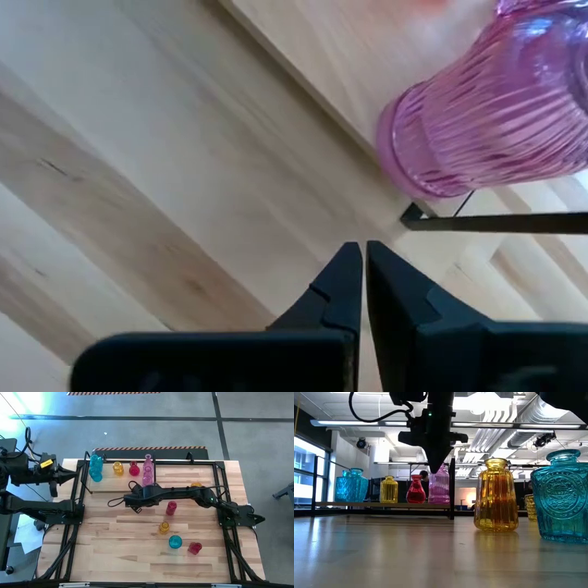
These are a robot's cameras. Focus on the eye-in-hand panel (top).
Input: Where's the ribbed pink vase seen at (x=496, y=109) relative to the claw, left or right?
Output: right
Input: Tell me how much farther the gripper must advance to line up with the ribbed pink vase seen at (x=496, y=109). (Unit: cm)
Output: 4 cm
